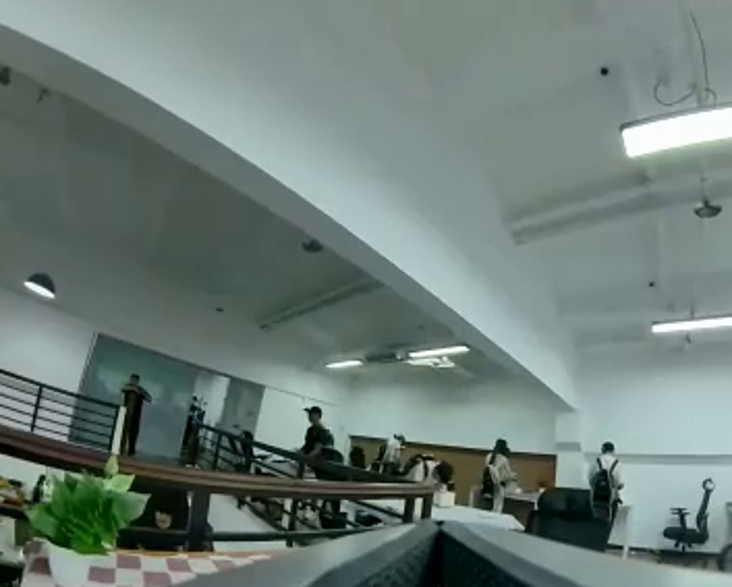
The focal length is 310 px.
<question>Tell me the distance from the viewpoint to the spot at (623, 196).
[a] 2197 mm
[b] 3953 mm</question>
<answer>a</answer>
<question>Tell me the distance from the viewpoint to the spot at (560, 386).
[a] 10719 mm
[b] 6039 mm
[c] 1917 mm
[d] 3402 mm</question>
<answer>d</answer>
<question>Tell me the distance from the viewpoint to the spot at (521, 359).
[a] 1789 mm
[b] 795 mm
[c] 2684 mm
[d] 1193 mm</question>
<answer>c</answer>
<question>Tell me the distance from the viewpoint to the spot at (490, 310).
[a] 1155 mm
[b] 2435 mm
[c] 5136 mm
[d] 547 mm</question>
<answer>b</answer>
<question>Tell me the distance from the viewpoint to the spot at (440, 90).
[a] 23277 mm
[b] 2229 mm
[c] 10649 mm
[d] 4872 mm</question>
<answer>b</answer>
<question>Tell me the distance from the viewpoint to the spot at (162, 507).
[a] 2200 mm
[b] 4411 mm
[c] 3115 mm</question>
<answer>c</answer>
